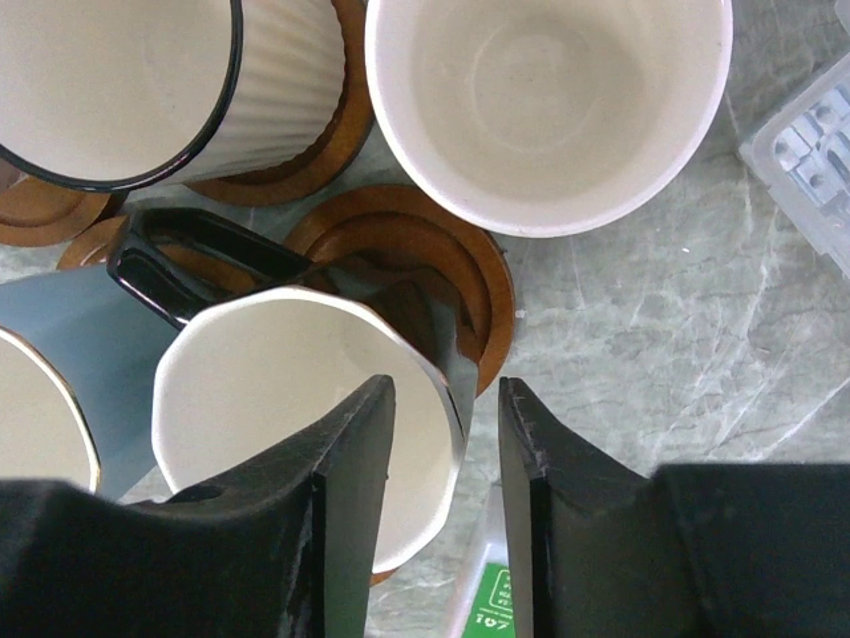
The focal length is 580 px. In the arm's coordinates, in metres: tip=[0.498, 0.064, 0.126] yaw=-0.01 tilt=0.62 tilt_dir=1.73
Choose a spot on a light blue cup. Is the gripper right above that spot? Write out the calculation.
Light blue cup: at (29, 352)
Spot straight below the gripper: (485, 298)
Error right in the picture ≈ -0.109 m
Error up in the picture ≈ 0.009 m (as if seen from straight overhead; perspective puts the point's pixel below the landing spot)
Picture right, in the arm's axes = (cos(yaw), sin(yaw)) = (cos(-0.01), sin(-0.01)) = (1.000, -0.010)
Picture up, in the arm's axes = (-sin(yaw), cos(yaw)) = (0.010, 1.000)
Move = error right * picture right + error up * picture up = -0.109 * (1.000, -0.010) + 0.009 * (0.010, 1.000) = (-0.109, 0.010) m
Goal = tip + move = (0.498, 0.064) + (-0.109, 0.010) = (0.389, 0.074) m
Distance to move = sqrt((-0.109)^2 + 0.010^2) = 0.109 m
Lined up (within 0.02 m)? 0.109 >= 0.02, so no
